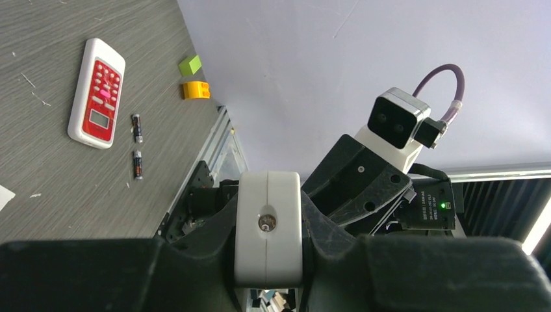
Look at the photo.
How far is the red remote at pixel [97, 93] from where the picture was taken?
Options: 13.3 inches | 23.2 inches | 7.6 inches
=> 13.3 inches
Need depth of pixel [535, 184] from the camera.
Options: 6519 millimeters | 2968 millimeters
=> 2968 millimeters
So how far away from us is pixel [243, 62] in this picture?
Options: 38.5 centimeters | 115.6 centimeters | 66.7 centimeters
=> 66.7 centimeters
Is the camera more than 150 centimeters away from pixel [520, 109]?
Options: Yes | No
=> No
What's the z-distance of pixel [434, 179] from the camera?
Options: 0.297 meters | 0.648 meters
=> 0.297 meters
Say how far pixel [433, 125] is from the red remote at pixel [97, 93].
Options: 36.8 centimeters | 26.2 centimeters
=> 36.8 centimeters
